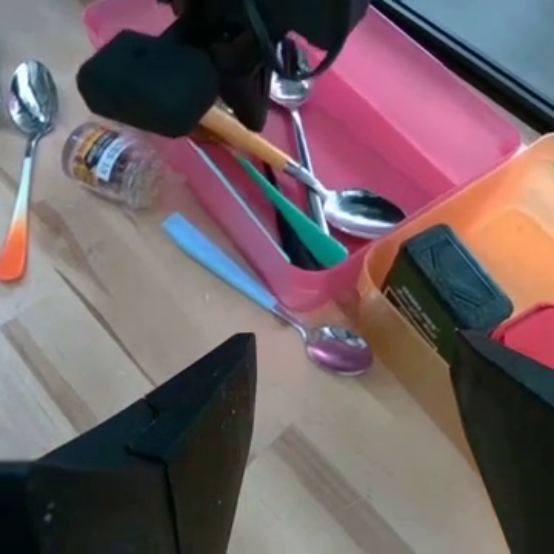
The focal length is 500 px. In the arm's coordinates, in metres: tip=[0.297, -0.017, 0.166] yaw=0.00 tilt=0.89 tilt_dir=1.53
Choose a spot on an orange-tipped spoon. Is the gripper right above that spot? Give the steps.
Orange-tipped spoon: at (34, 102)
Spot straight below the gripper: (317, 481)
Error right in the image ~ -0.202 m
Error up in the image ~ 0.239 m
Image right, in the arm's axes = (cos(yaw), sin(yaw)) = (cos(0.00), sin(0.00)) = (1.000, 0.000)
Image up, in the arm's axes = (-sin(yaw), cos(yaw)) = (0.000, 1.000)
Move = error right * image right + error up * image up = -0.202 * (1.000, 0.000) + 0.239 * (0.000, 1.000) = (-0.202, 0.239) m
Target = tip + move = (0.297, -0.017) + (-0.202, 0.239) = (0.095, 0.222) m
Length of the move = sqrt((-0.202)**2 + 0.239**2) = 0.313 m
Lined up (within 0.02 m)? 0.313 >= 0.02, so no
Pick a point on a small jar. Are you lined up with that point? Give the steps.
Small jar: at (113, 162)
Spot straight below the gripper: (317, 481)
Error right in the image ~ -0.129 m
Error up in the image ~ 0.173 m
Image right, in the arm's axes = (cos(yaw), sin(yaw)) = (cos(0.00), sin(0.00)) = (1.000, 0.000)
Image up, in the arm's axes = (-sin(yaw), cos(yaw)) = (0.000, 1.000)
Move = error right * image right + error up * image up = -0.129 * (1.000, 0.000) + 0.173 * (0.000, 1.000) = (-0.129, 0.173) m
Target = tip + move = (0.297, -0.017) + (-0.129, 0.173) = (0.168, 0.156) m
Length of the move = sqrt((-0.129)**2 + 0.173**2) = 0.216 m
Lined up (within 0.02 m)? 0.216 >= 0.02, so no
